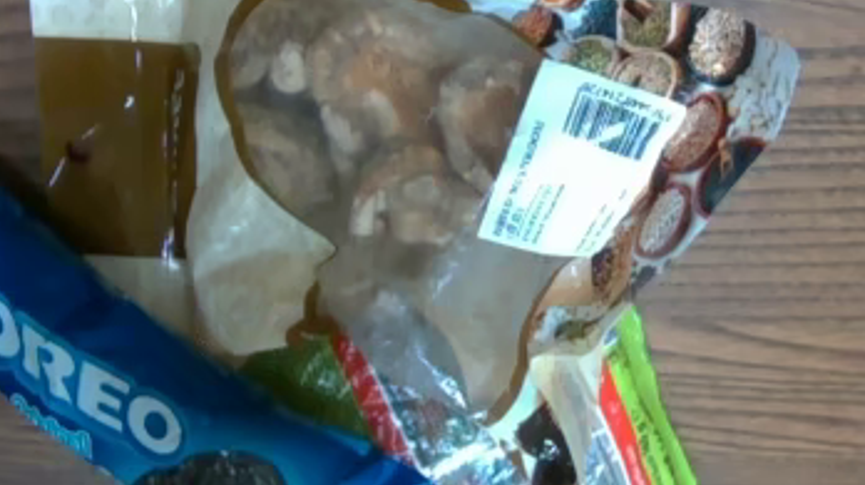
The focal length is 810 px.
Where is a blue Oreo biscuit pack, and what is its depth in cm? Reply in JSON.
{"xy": [249, 473], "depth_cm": 22.8}
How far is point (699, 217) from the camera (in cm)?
21.3
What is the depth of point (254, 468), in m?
0.228
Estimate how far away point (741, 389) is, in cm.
32.9
